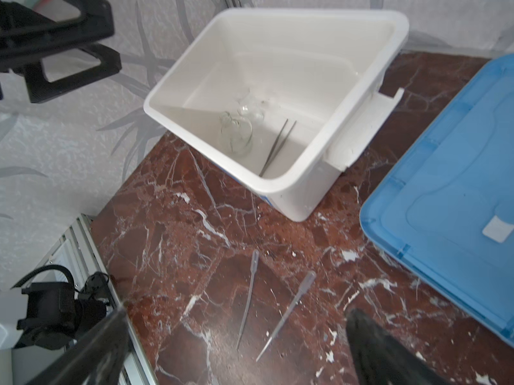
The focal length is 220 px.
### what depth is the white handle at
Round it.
22 cm

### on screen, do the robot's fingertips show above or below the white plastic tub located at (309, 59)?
below

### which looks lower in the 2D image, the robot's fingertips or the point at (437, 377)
the point at (437, 377)

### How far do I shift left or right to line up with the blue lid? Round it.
28 cm to the right

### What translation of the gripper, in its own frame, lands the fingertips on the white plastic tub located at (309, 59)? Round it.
12 cm to the right, 11 cm up and 34 cm forward

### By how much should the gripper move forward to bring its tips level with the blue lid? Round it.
17 cm

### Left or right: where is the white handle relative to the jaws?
right

